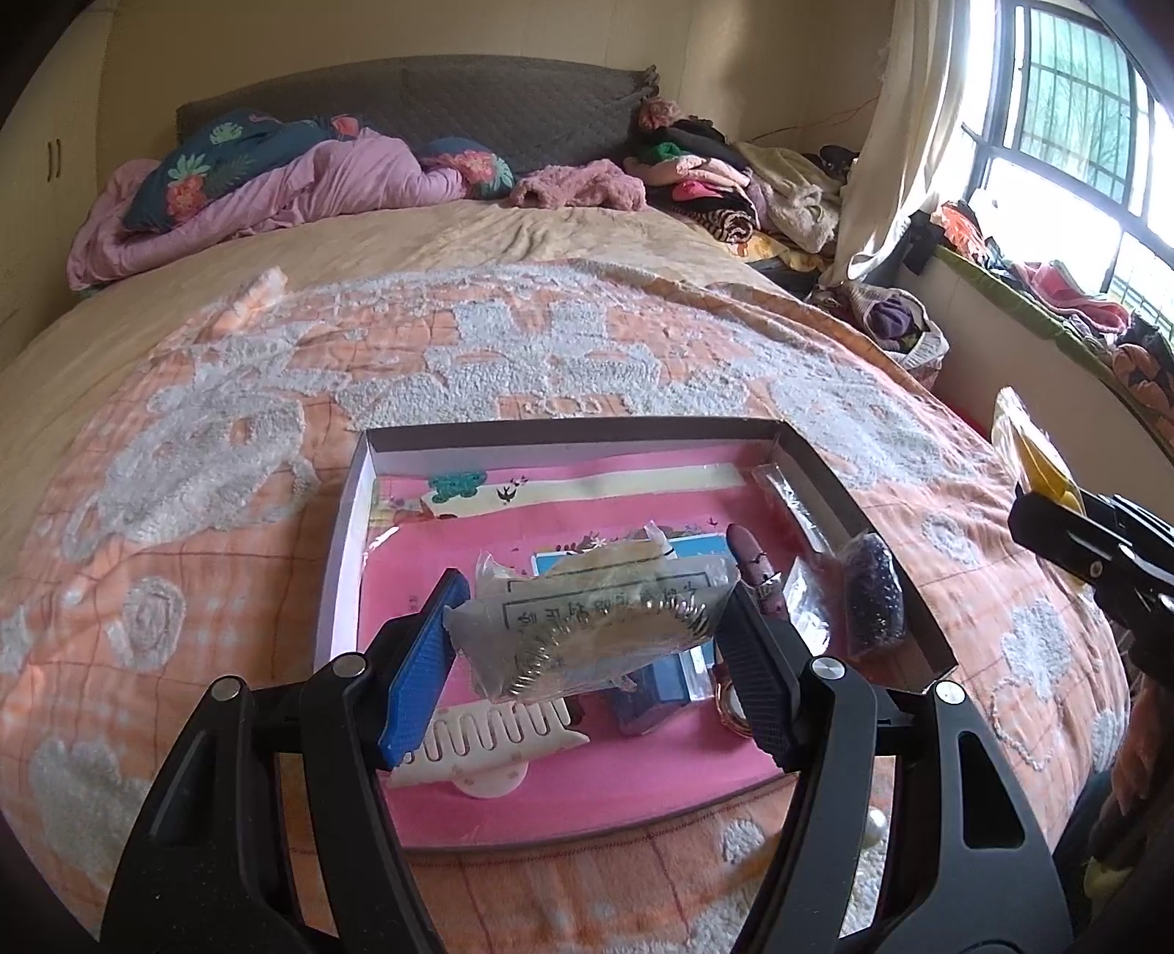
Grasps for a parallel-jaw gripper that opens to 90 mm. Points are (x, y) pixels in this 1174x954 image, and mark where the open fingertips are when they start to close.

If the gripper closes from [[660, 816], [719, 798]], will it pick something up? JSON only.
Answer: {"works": false, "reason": "too_narrow"}

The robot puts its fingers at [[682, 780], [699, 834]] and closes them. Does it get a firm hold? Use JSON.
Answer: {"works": true}

